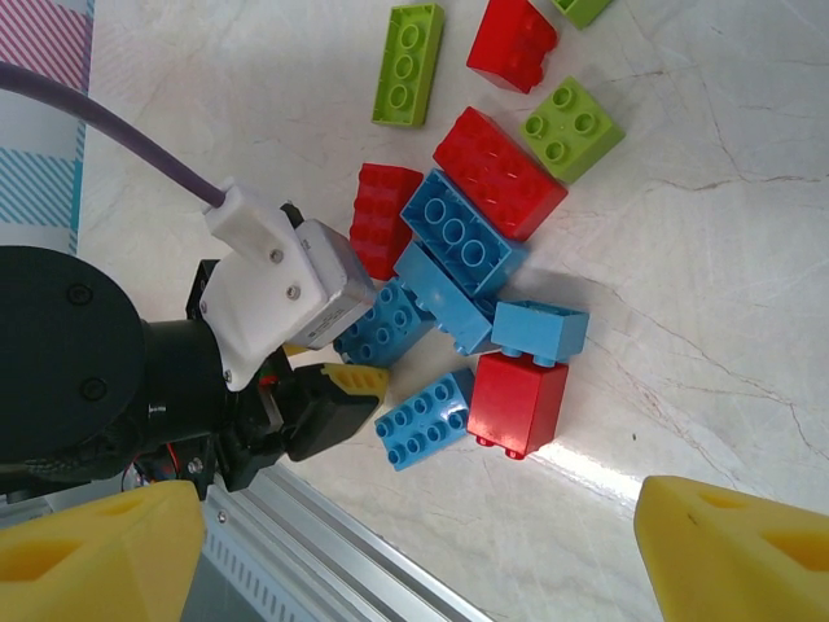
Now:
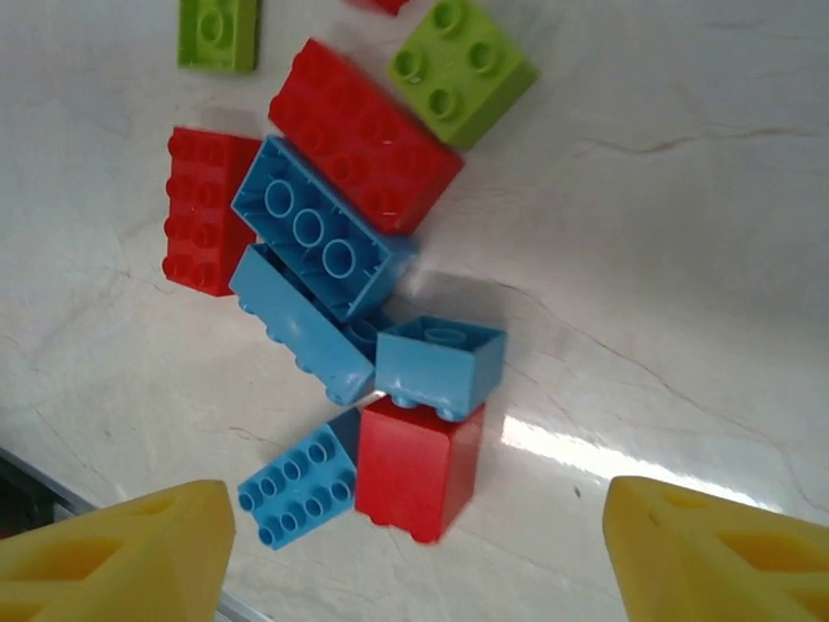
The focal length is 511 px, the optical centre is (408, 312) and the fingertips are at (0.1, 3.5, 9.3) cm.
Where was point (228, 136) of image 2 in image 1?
[403, 169]
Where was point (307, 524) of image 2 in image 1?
[427, 448]
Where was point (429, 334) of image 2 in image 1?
[532, 306]
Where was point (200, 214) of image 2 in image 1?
[376, 222]
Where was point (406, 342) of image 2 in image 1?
[516, 308]
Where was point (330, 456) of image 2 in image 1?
[450, 396]
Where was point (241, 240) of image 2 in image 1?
[404, 239]
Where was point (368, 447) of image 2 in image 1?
[481, 383]
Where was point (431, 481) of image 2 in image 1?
[524, 409]
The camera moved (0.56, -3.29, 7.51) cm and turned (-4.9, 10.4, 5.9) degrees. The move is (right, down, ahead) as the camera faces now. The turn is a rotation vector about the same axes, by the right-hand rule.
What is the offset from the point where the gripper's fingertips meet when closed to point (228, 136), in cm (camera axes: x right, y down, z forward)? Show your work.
Same point in image 1: (403, 169)
Lens distortion: small
Without the rotation = (403, 169) rotated by (4.9, -10.4, -5.9) degrees = (290, 123)
Shift in x = 290 - 228 = 62 px
Pixels from centre = 290 - 408 = -118 px
Depth = (focal length × move right - pixels from centre × move ahead) / shift = (511 × 0.56 - (-118) × 7.51) / 62 = (286.16 - (-886.18)) / 62 = 1172.34 / 62 = 18.9 cm
Right of the camera = (x - centre x) × depth / focal length = (228 - 408) × 18.9 / 511 = -6.7 cm
Down from the camera = (y - centre y) × depth / focal length = (136 - 312) × 18.9 / 511 = -6.5 cm
Offset = (right, down, depth) - fingertips = (-6.7, -6.5, 18.9) - (0.1, 3.5, 9.3) = (-6.8, -10.0, 9.6) cm
Between the fingers? no
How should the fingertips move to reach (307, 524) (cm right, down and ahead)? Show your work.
Same point in image 1: (427, 448)
Lens distortion: small
Without the rotation = (427, 448) rotated by (4.9, -10.4, -5.9) degrees = (346, 405)
Shift in y = 405 - 524 = -119 px
Pixels from centre = 405 - 312 = 93 px
Depth = (focal length × move down - pixels from centre × move ahead) / shift = (511 × (-3.29) - 93 × 7.51) / (-119) = (-1681.19 - 698.43) / (-119) = -2379.62 / (-119) = 20.0 cm
Right of the camera = (x - centre x) × depth / focal length = (307 - 408) × 20.0 / 511 = -4.0 cm
Down from the camera = (y - centre y) × depth / focal length = (524 - 312) × 20.0 / 511 = 8.3 cm
Offset = (right, down, depth) - fingertips = (-4.0, 8.3, 20.0) - (0.1, 3.5, 9.3) = (-4.1, 4.8, 10.7) cm
Between the fingers? no
